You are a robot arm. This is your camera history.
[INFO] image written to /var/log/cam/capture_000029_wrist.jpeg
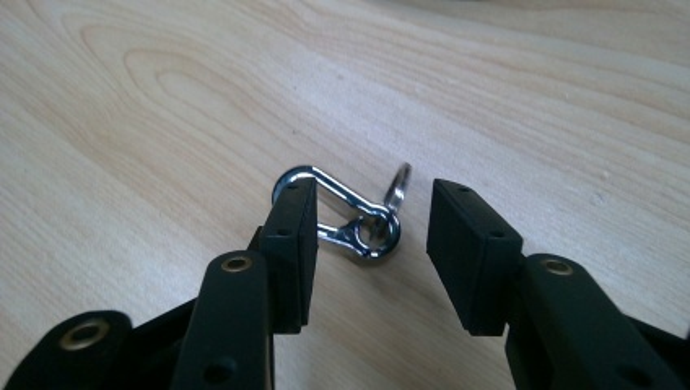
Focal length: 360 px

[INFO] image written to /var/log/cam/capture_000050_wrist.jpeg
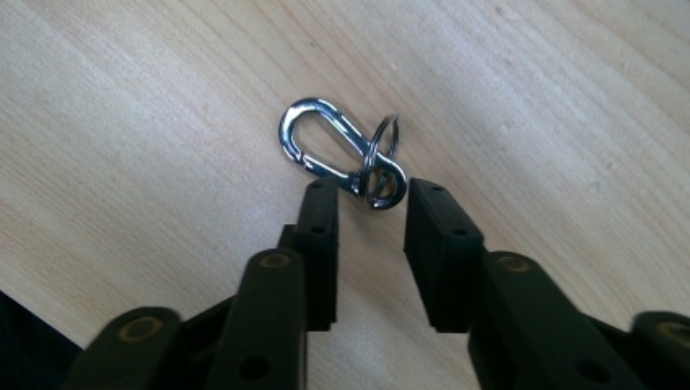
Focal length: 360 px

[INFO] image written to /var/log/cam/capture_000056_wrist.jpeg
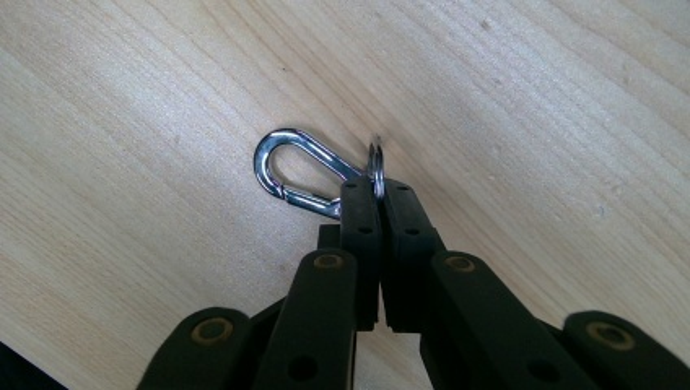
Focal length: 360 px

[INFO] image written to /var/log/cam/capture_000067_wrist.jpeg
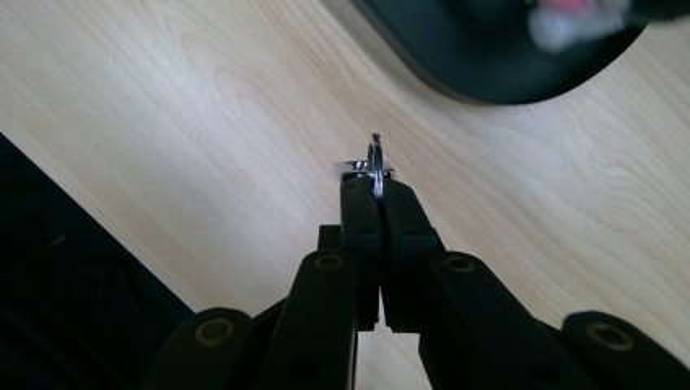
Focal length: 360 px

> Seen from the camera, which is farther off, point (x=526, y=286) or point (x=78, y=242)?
point (x=78, y=242)
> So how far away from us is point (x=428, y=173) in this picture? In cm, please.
23.9
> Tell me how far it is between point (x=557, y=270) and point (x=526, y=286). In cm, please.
2.4
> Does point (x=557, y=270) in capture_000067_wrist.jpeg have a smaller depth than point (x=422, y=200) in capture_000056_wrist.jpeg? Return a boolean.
False
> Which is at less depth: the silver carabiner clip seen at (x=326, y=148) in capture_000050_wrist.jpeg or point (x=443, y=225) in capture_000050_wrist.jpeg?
point (x=443, y=225) in capture_000050_wrist.jpeg
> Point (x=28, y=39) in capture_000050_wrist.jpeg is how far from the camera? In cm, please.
11.6
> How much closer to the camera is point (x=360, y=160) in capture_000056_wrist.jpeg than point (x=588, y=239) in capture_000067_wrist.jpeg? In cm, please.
12.9
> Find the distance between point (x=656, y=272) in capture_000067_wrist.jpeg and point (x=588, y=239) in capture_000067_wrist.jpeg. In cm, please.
5.6
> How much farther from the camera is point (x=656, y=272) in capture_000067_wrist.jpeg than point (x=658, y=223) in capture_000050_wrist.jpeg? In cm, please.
11.6
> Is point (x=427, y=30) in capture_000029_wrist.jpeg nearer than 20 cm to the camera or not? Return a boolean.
True
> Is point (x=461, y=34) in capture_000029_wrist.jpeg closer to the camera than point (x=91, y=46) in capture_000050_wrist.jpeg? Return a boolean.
False
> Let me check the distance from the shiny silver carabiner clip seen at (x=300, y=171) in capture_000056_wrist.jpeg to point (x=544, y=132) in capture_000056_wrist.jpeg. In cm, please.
8.0
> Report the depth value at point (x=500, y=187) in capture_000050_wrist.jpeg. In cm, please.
12.9
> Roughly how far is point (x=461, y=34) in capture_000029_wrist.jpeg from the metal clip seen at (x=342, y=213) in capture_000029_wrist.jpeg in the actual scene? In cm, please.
9.1
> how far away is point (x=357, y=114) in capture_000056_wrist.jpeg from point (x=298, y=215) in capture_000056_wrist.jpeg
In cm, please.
3.9
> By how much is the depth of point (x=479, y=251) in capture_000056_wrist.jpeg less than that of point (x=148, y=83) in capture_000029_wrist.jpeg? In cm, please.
3.4
